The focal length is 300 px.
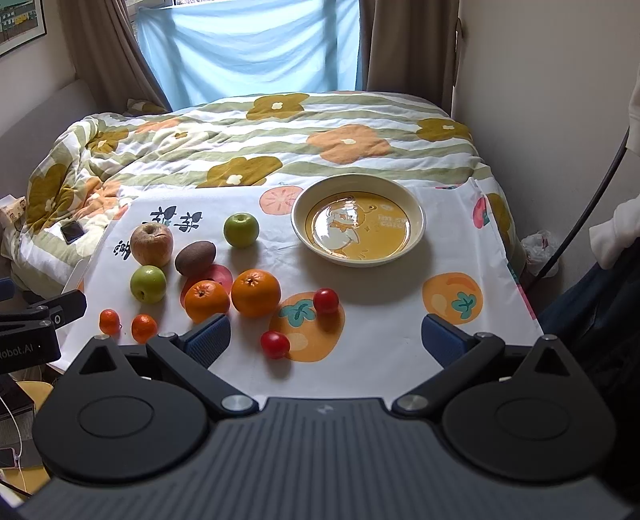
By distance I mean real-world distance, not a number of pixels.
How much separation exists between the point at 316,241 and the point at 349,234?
0.052m

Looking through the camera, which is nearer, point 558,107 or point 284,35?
point 558,107

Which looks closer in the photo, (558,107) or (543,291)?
(558,107)

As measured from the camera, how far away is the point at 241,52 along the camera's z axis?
1403 millimetres

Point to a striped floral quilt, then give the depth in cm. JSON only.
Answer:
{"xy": [279, 132], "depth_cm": 108.4}

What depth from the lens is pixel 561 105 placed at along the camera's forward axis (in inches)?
24.18

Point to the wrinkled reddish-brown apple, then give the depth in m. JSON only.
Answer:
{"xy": [152, 245], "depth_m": 0.384}

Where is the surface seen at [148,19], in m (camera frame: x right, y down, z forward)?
(-1.035, -1.346, 1.140)

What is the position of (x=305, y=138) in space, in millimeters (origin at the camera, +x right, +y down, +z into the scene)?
(-64, -396, 1039)

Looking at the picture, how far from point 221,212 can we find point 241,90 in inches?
55.57

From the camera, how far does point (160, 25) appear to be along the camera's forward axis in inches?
46.86

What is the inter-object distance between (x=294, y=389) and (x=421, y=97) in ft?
5.328

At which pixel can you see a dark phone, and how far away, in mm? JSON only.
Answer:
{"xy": [73, 232], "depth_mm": 778}

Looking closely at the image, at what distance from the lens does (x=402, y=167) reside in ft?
2.959

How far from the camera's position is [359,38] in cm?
134.6

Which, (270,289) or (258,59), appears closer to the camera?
(270,289)

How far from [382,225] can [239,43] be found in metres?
1.550

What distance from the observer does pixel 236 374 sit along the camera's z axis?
12.39 inches

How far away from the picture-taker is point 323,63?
1488mm

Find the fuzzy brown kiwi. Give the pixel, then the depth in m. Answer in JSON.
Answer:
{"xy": [195, 258], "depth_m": 0.399}

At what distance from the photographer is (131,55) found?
3.938 ft
